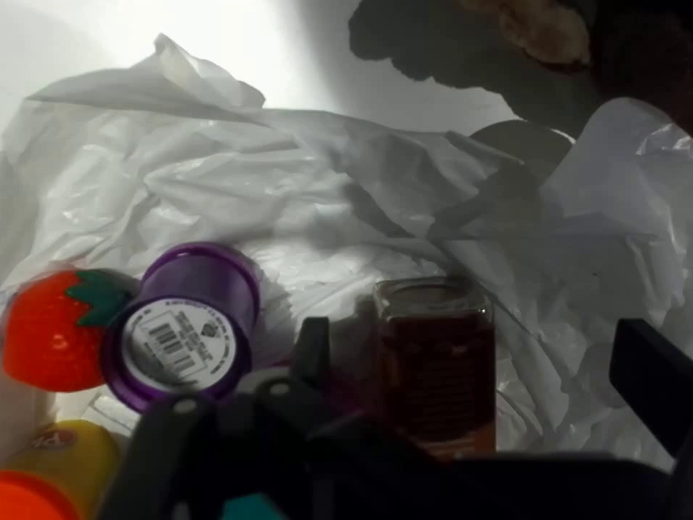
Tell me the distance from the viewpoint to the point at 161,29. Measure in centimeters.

Approx. 20.6 centimeters.

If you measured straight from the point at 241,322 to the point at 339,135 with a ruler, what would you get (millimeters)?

Approx. 70 millimeters.

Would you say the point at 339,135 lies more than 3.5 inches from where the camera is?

Yep.

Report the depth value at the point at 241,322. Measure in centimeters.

Approx. 17.9 centimeters.

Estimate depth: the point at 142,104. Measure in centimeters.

Approx. 17.4 centimeters.

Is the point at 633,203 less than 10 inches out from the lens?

Yep.

